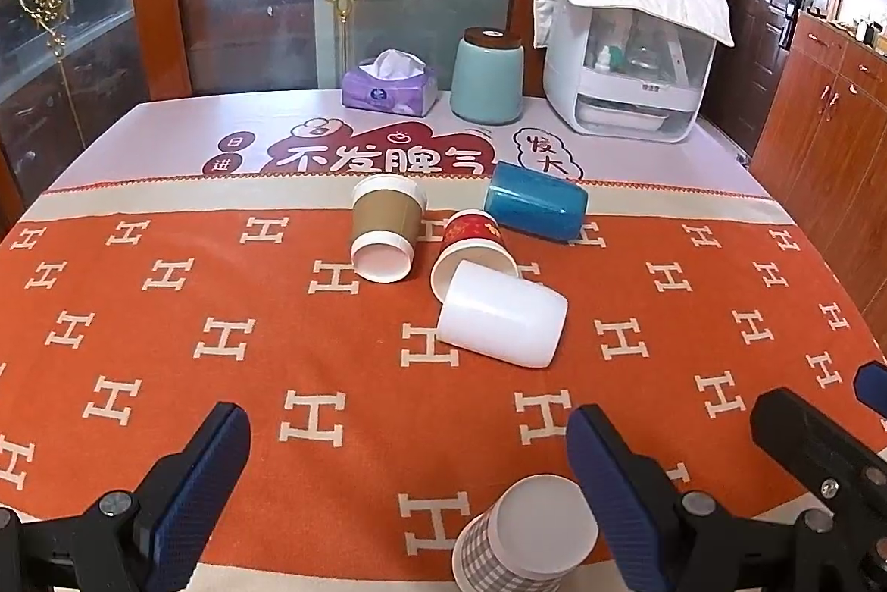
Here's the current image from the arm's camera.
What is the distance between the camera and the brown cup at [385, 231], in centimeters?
Depth: 40.0 cm.

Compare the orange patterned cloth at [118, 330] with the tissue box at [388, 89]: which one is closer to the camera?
It's the orange patterned cloth.

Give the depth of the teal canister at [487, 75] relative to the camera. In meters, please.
Roughly 0.640 m.

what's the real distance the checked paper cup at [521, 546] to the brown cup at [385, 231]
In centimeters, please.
About 27.9 cm, straight-line.

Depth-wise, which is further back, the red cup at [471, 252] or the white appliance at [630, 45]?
The white appliance, it's more distant.

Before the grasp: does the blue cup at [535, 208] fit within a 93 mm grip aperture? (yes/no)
Yes.

